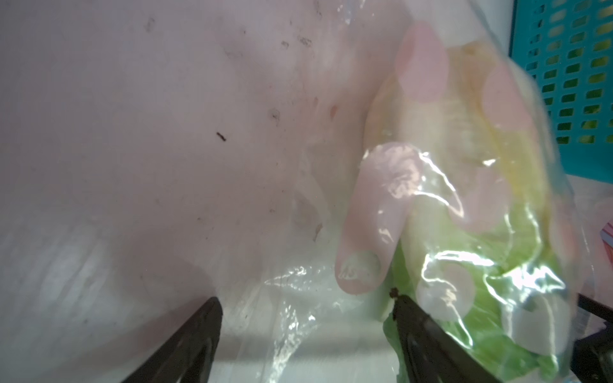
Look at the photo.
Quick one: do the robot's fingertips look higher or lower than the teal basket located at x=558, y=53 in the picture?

The robot's fingertips are lower in the picture.

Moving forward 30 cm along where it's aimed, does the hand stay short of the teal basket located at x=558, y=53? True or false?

false

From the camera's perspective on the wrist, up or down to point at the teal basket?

It's up.

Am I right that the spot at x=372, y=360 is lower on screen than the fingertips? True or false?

True.

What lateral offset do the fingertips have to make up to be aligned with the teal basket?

21.0 cm to the right, approximately.

